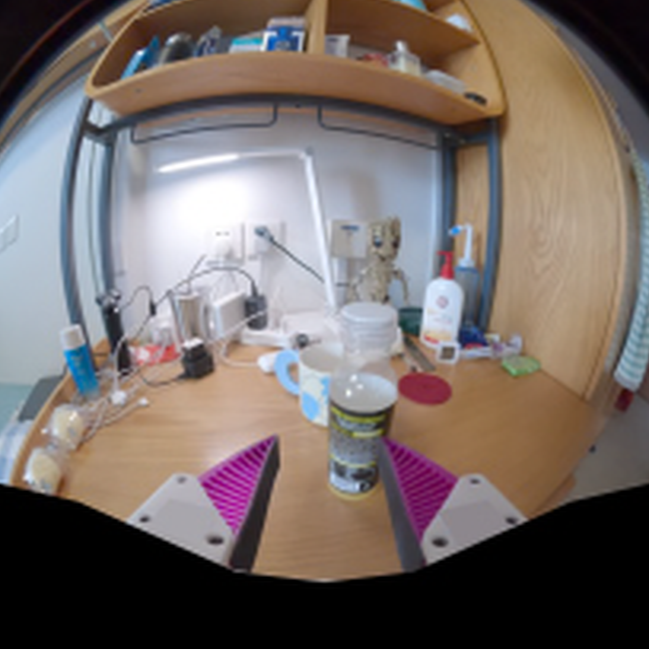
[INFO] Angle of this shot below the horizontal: 21 deg
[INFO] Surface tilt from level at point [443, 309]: 89 deg
